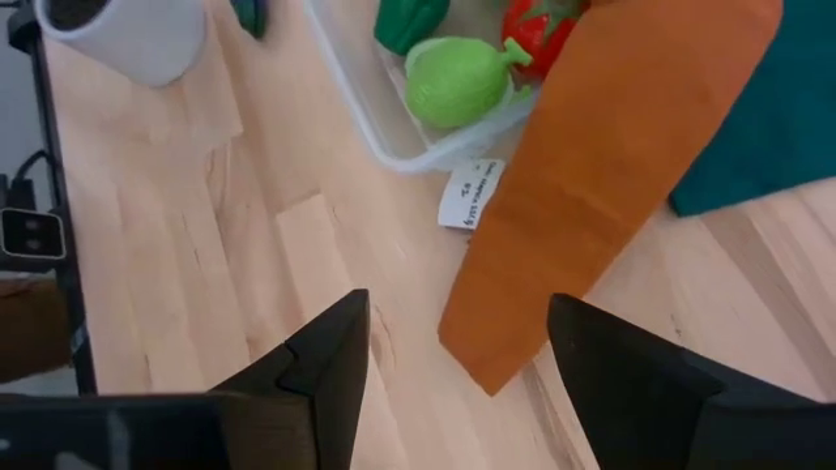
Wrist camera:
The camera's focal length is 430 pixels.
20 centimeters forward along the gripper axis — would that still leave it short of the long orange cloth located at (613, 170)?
nope

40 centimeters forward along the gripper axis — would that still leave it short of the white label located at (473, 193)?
nope

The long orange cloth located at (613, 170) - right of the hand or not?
yep

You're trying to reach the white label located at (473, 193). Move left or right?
right

